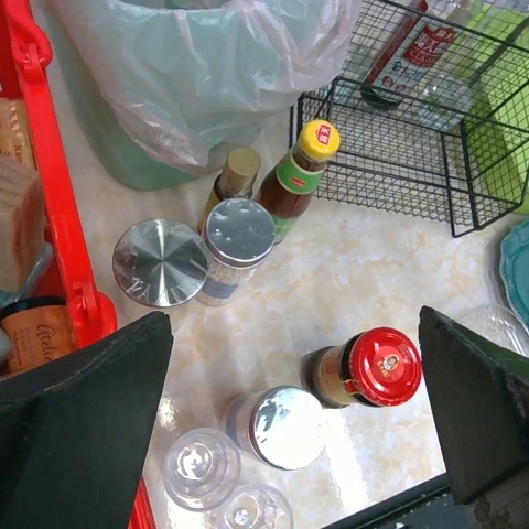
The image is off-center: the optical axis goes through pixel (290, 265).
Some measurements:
Q1. The small bottle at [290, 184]'s position minus the fingertip position, in camera axes x right, y down, z forward, units of cm: what is it?
A1. (-0.1, -9.2, 24.0)

Q2. What is the position of the sponge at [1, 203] relative to the gripper's fingertip point, as x, y, z in cm with camera axes x right, y down, z forward?
A2. (-19.4, -6.1, 13.6)

